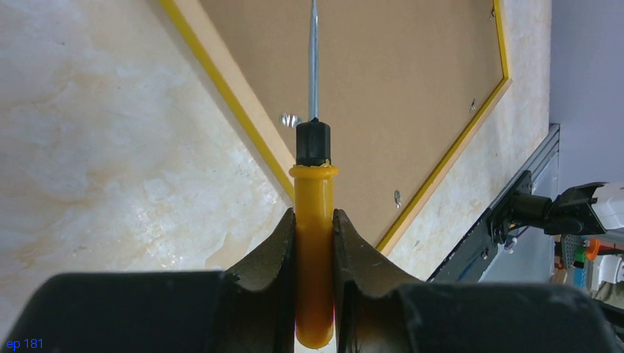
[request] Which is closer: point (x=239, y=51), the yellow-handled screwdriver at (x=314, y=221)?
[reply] The yellow-handled screwdriver at (x=314, y=221).
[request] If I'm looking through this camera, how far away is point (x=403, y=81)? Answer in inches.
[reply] It's roughly 14.2 in from the lens.
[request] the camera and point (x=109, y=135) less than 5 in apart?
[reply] No
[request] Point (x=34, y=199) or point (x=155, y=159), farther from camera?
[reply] Point (x=155, y=159) lies farther out.
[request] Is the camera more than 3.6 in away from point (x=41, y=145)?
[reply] Yes
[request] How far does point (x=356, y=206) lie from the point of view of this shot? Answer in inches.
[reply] It's 13.3 in away.
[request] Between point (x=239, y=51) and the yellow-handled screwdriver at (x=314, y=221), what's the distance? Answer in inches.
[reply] That's roughly 6.6 in.
